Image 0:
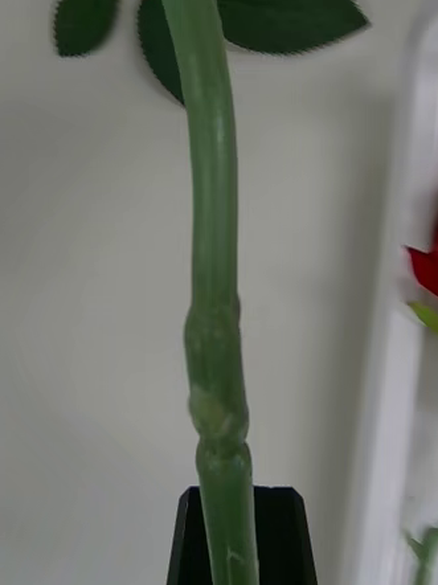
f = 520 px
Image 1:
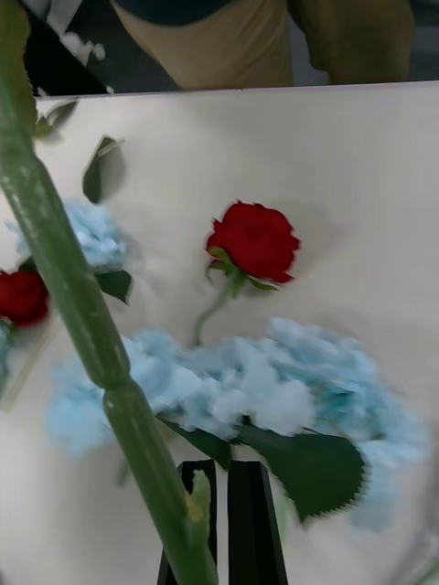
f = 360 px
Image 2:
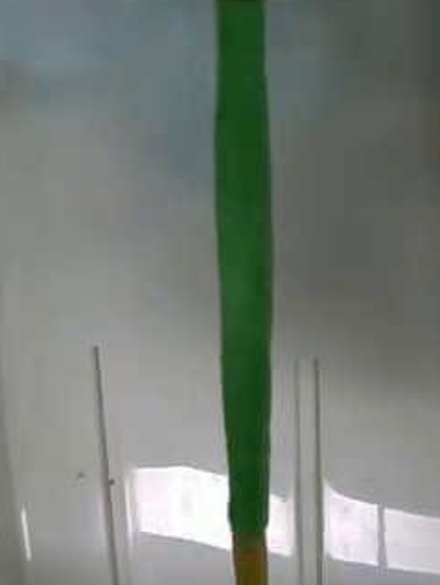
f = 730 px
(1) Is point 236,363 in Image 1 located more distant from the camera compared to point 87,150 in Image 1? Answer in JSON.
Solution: {"value": false}
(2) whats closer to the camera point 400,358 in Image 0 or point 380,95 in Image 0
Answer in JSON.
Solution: {"value": "point 400,358 in Image 0"}
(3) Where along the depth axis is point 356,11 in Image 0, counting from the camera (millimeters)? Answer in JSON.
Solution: {"value_mm": 216}
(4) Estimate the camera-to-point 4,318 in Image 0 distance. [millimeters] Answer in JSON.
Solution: {"value_mm": 279}
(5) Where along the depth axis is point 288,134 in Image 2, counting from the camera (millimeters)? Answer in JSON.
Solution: {"value_mm": 148}
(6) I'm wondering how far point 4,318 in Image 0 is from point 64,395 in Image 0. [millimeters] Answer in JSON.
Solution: {"value_mm": 52}
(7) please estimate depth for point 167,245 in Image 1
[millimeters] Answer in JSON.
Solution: {"value_mm": 438}
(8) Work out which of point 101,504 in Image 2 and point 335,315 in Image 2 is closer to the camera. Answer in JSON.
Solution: {"value": "point 335,315 in Image 2"}
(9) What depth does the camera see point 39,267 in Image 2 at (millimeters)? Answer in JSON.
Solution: {"value_mm": 169}
